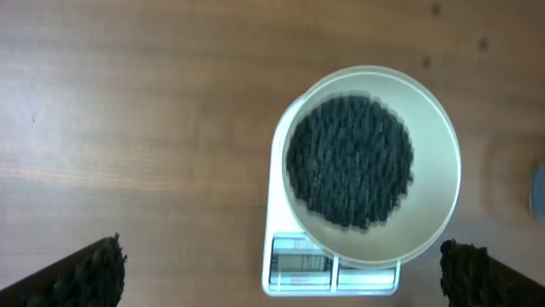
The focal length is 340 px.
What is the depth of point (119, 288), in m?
0.097
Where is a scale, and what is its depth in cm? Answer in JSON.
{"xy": [304, 272], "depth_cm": 35.4}
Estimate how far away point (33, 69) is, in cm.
33.8
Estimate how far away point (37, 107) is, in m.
0.336
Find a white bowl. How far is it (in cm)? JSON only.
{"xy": [396, 240], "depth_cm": 30.5}
